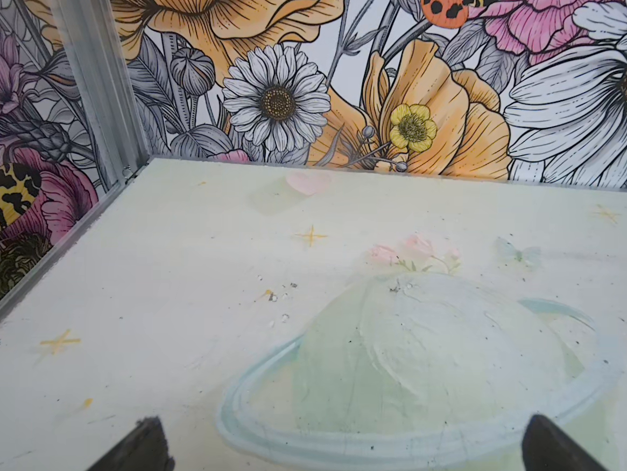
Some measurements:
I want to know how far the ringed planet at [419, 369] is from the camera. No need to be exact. 9 inches
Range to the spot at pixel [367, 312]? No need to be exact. 11 inches
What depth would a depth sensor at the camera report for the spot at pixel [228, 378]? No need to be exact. 9 inches
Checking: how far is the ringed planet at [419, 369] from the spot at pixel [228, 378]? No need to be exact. 5 inches
